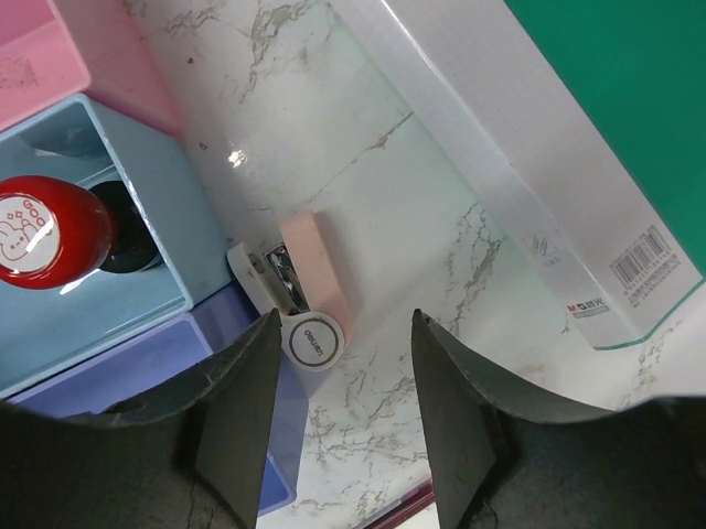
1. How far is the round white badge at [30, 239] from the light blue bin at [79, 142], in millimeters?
Roughly 59 mm in a straight line.
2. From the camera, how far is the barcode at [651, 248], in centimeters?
About 16.4 cm from the camera.
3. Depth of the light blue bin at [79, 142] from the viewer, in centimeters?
Its depth is about 16.9 cm.
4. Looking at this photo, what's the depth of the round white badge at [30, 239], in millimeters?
Around 128 mm.
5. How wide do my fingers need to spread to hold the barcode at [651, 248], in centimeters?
roughly 1.2 cm
